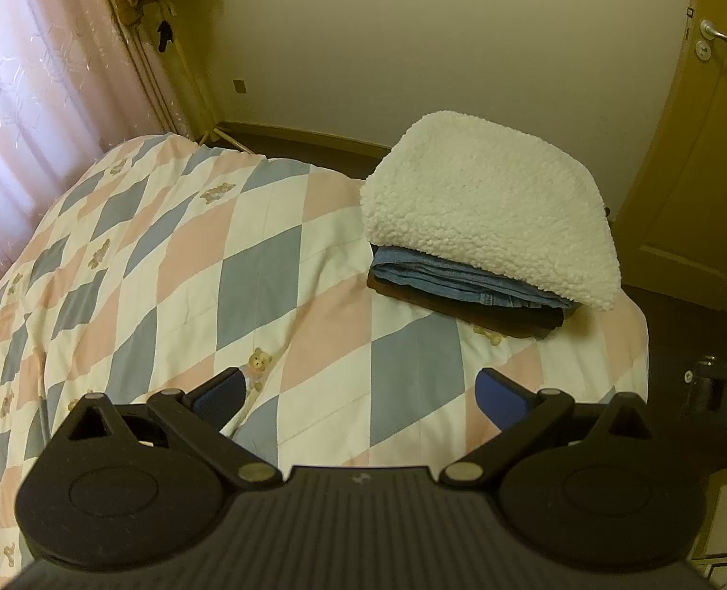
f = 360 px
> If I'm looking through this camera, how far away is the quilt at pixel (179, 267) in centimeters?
It's roughly 52 cm from the lens.
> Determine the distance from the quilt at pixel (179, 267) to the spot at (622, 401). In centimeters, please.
About 58 cm apart.
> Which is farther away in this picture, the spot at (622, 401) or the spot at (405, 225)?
It's the spot at (405, 225).
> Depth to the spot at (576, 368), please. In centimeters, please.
The spot at (576, 368) sits about 40 cm away.
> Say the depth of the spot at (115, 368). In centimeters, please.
Maybe 48 cm.
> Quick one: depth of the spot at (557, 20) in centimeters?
74 cm or so.
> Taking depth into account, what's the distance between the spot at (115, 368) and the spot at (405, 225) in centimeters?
52 cm
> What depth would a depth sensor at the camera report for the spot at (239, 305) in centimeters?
It's 50 cm away.
